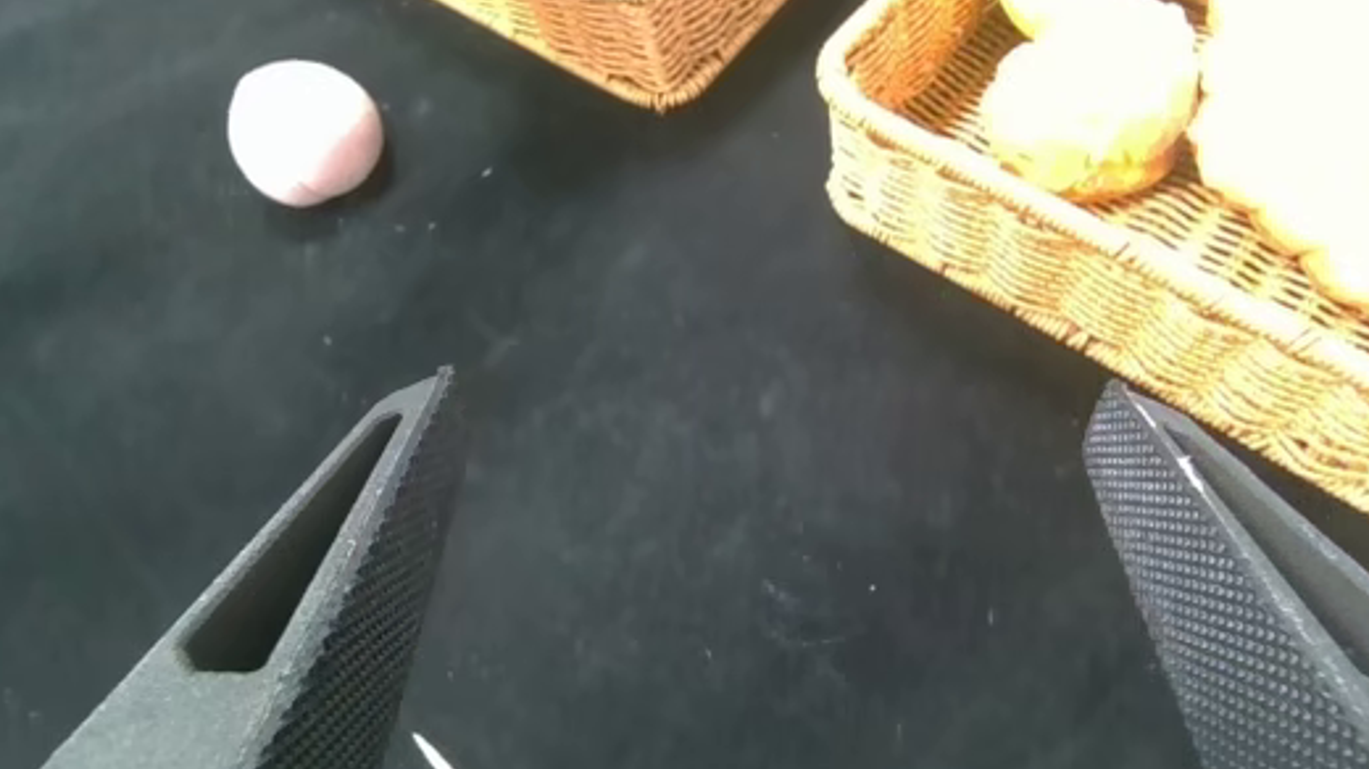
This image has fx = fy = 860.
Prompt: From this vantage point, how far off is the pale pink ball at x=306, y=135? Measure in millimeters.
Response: 390

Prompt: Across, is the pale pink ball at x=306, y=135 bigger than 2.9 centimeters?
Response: yes

